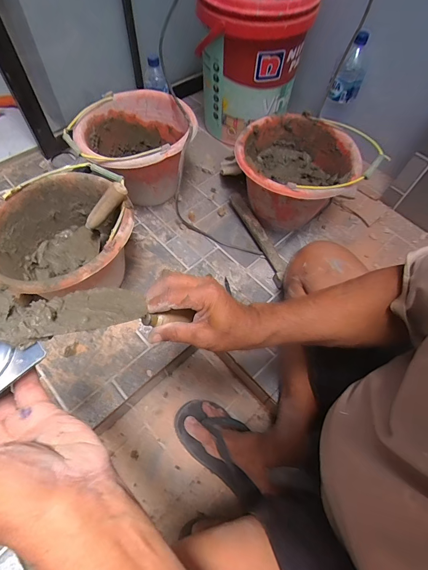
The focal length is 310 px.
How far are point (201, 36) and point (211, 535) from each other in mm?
1066

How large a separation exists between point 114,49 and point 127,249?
647 mm

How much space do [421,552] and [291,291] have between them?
0.478 m

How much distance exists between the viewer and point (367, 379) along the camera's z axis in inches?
15.91

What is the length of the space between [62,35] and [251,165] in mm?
770

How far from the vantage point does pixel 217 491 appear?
62.6 cm

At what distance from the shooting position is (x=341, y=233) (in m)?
0.872

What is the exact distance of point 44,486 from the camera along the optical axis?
192mm

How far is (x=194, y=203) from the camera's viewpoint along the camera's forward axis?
0.894m

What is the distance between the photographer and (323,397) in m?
0.562

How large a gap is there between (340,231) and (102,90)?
3.005ft

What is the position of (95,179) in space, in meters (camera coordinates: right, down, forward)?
(-0.258, -0.228, 0.669)

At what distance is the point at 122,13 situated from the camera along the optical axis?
85.3 cm

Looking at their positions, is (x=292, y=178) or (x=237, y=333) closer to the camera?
(x=237, y=333)

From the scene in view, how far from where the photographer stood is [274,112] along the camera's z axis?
3.198ft

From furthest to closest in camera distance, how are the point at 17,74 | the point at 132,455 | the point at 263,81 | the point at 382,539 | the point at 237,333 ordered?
the point at 263,81
the point at 17,74
the point at 132,455
the point at 237,333
the point at 382,539

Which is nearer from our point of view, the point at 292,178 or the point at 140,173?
the point at 140,173

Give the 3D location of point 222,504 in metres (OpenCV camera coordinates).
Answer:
(0.017, 0.435, 0.611)

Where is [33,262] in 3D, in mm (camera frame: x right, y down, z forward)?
(-404, -51, 690)

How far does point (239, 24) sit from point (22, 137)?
709 millimetres

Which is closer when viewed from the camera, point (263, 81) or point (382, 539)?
point (382, 539)

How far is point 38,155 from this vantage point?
936 mm

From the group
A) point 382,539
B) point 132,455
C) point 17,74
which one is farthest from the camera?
point 17,74
